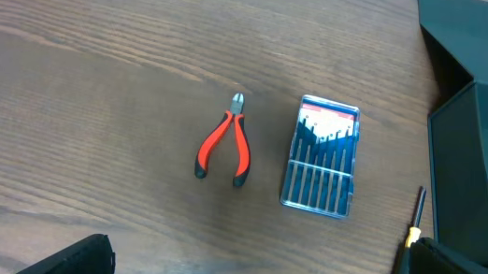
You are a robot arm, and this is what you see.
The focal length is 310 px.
Compute the depth of the pliers in camera coordinates. Answer in mm.
The depth is 327 millimeters.
How far is it, along the gripper's heading, from the fingertips to the bit case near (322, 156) (mm)?
222 millimeters in the pointing direction.
Is the pliers leftward or rightward of the gripper?
Left, as far as I can tell.
Does reaching the bit case mean moving the hand left or right?
Looks like right.
